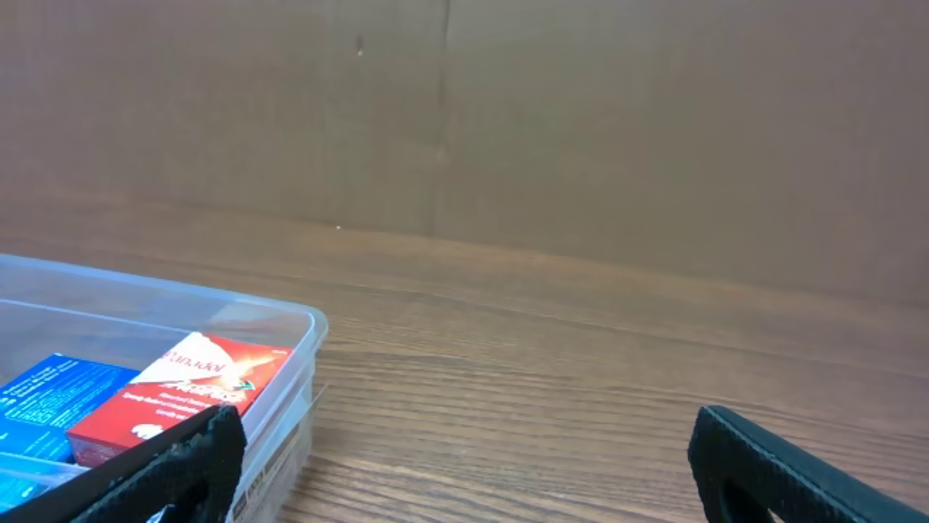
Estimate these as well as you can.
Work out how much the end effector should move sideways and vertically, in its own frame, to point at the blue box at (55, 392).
left: 9.8 inches and down: 4.8 inches

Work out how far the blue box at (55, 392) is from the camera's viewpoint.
about 11.3 inches

